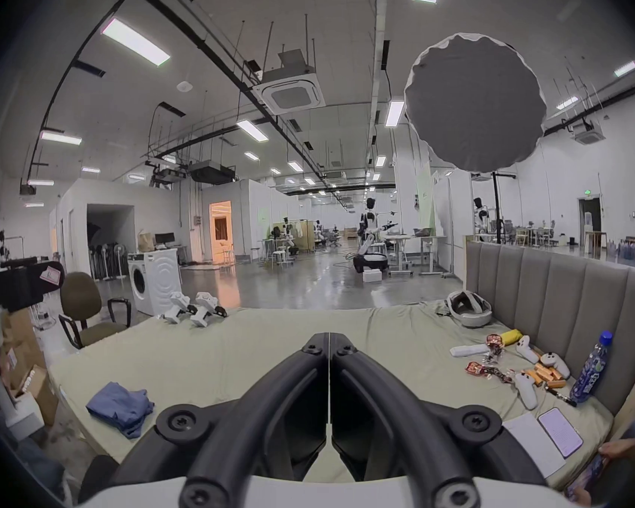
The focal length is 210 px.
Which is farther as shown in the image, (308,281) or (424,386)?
(308,281)

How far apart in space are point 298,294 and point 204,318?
2.36m

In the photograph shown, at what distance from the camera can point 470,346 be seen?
1.976ft

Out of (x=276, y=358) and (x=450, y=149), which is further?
(x=450, y=149)

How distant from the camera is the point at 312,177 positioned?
8.10 meters

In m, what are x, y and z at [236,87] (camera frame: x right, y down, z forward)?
(-2.312, -4.572, 4.427)

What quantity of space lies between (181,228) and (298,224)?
4630 mm

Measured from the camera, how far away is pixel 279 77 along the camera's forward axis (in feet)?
8.25

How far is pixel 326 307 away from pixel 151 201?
731.4 centimetres

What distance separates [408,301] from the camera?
8.336ft

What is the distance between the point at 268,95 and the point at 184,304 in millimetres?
3404

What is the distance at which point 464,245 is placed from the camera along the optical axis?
41.70 inches

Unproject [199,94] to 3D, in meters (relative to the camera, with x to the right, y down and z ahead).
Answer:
(-3.513, -4.574, 4.424)

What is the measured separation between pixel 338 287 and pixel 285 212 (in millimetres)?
5235

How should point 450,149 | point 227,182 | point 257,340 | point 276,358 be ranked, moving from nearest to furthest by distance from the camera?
point 276,358 → point 257,340 → point 450,149 → point 227,182

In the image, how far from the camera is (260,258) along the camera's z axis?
24.492 feet

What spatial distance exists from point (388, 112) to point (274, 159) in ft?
17.31

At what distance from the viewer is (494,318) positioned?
73.4 cm

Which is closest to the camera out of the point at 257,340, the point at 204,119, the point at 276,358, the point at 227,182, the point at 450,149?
the point at 276,358

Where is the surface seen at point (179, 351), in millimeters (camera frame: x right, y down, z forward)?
(-618, 431, 755)

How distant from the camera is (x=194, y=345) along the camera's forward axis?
2.679 ft

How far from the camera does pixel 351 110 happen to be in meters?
6.05

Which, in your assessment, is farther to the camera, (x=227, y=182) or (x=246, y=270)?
(x=227, y=182)
